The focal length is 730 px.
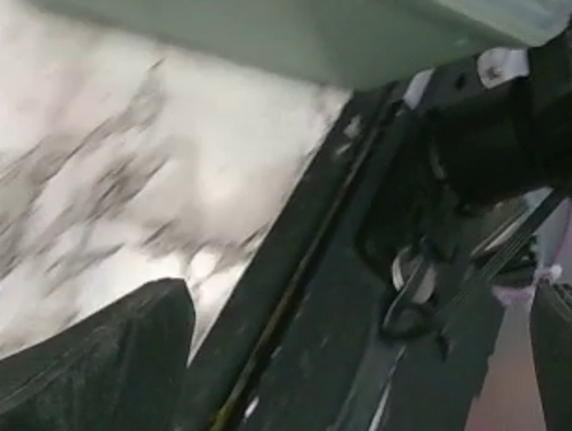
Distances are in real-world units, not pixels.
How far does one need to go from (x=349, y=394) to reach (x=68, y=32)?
192 mm

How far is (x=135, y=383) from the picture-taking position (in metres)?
0.12

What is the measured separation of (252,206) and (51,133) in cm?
9.0

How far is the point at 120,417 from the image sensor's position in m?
0.12

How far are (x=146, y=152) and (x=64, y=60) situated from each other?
45mm

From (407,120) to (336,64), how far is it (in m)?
0.09

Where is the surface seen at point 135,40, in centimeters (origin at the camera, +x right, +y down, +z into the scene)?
(-6.1, -7.2, 31.0)

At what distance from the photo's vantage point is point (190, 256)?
0.30 meters

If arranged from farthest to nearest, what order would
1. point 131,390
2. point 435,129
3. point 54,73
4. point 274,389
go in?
point 435,129 > point 274,389 > point 54,73 > point 131,390

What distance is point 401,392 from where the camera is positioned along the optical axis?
0.35m

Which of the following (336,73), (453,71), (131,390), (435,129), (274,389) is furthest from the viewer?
(453,71)

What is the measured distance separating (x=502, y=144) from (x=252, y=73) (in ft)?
0.43

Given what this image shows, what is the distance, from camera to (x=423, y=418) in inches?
14.05

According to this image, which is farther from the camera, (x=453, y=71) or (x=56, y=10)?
(x=453, y=71)

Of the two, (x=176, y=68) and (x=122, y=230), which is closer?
(x=122, y=230)

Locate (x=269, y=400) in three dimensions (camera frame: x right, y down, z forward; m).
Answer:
(-0.006, 0.076, 0.306)

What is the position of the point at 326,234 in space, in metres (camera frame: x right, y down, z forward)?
(0.020, 0.009, 0.353)

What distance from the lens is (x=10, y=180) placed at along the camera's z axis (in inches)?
10.25

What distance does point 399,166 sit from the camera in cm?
39.1

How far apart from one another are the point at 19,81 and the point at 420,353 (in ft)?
0.73

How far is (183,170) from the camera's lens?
1.011ft

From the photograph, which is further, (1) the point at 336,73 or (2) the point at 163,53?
(1) the point at 336,73

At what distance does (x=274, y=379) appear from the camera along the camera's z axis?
1.020 ft
